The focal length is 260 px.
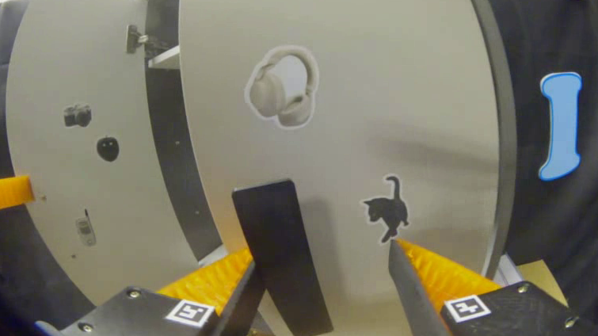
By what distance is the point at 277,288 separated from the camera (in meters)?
0.139

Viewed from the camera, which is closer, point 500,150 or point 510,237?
point 500,150

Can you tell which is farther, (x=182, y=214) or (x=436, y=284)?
(x=182, y=214)

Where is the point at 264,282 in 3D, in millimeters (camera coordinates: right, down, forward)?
(-22, 76, 136)

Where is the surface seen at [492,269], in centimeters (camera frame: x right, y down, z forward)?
(22.4, 15.0, 22.0)

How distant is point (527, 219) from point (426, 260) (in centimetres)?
66.9

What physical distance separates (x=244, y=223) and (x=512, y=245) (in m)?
0.786

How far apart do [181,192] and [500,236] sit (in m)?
0.512

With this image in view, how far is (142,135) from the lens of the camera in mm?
378

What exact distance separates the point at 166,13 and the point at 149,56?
0.418 ft

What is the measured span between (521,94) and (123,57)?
0.798m

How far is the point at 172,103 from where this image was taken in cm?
44.4

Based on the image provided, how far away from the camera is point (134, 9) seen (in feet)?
1.011

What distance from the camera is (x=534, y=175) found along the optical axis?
17.06 inches

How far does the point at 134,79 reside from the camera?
0.350 metres

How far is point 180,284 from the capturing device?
0.330 ft

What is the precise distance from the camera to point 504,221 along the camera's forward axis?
0.647ft

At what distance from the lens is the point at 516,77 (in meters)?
0.372

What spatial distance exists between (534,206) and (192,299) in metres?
0.762

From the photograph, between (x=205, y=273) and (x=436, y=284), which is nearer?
(x=436, y=284)

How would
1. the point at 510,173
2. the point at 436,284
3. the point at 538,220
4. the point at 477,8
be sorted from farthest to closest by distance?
the point at 538,220 > the point at 510,173 > the point at 477,8 > the point at 436,284

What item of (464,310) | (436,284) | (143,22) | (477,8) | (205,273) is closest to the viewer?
(464,310)

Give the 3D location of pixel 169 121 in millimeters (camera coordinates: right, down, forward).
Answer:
(-252, -93, 439)
